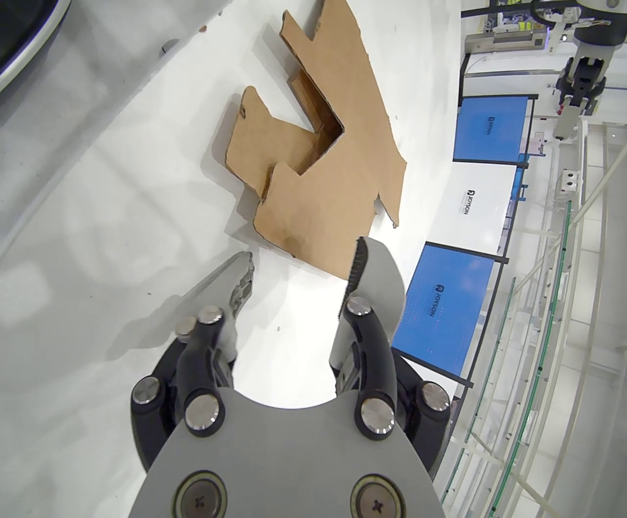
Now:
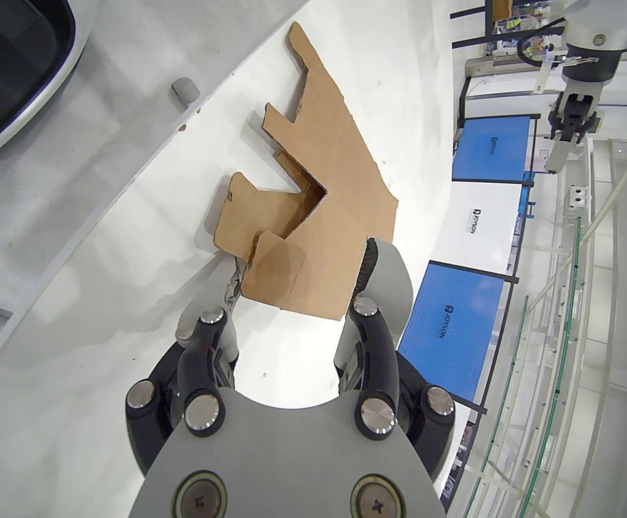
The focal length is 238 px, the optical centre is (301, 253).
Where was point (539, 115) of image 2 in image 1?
[536, 95]
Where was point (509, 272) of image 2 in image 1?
[500, 253]
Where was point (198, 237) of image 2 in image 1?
[205, 162]
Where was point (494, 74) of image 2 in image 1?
[494, 51]
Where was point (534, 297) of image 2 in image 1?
[521, 278]
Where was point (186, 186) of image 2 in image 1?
[194, 97]
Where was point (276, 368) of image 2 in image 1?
[285, 327]
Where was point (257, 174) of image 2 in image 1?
[270, 98]
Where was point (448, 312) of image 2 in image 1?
[439, 291]
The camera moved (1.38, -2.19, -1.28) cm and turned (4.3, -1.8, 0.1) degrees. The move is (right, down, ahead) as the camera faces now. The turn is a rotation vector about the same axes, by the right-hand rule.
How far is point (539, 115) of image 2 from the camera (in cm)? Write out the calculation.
Match in image 1: (536, 95)
Lens distortion: too large to triangulate
Estimated depth ≈ 287.4 cm
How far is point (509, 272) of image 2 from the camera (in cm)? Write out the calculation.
Match in image 1: (500, 253)
Lens distortion: too large to triangulate
Estimated depth ≈ 265.3 cm
